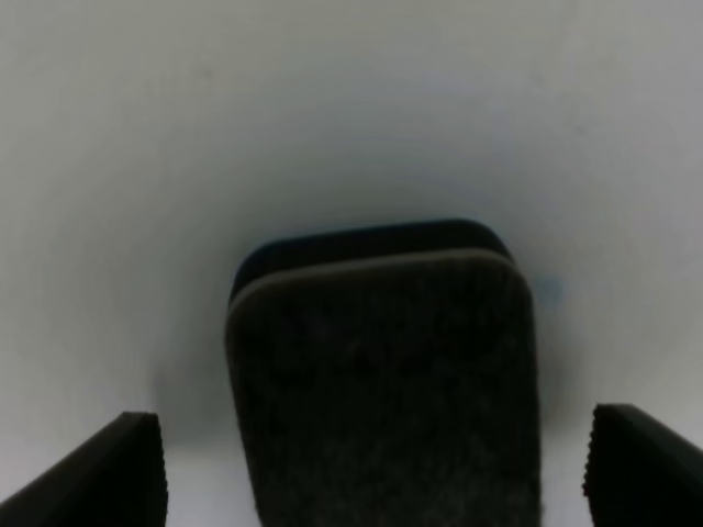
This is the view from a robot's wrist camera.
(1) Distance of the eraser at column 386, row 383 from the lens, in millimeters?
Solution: around 110 mm
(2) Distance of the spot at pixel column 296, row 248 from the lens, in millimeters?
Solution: around 115 mm
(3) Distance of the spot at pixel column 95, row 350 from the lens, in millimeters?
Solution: around 127 mm
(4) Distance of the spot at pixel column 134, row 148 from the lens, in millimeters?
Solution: around 112 mm
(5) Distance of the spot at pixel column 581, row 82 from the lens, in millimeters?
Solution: around 111 mm
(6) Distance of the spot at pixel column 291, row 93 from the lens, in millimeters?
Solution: around 110 mm
